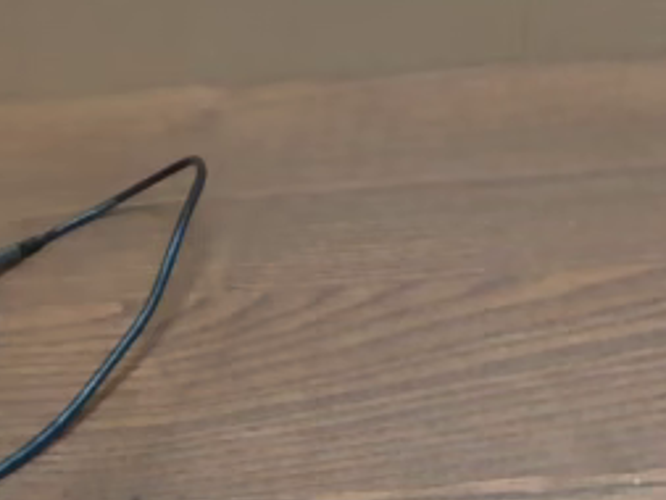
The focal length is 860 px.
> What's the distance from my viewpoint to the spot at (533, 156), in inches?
Approximately 19.6 in.
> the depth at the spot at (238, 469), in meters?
0.317 m.
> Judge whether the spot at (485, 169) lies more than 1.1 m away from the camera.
No
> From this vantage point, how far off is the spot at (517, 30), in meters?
Somewhere near 0.603 m.
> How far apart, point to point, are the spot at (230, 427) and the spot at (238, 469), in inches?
I'd say 0.9 in.
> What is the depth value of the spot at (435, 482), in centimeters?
Approximately 30.8 cm.
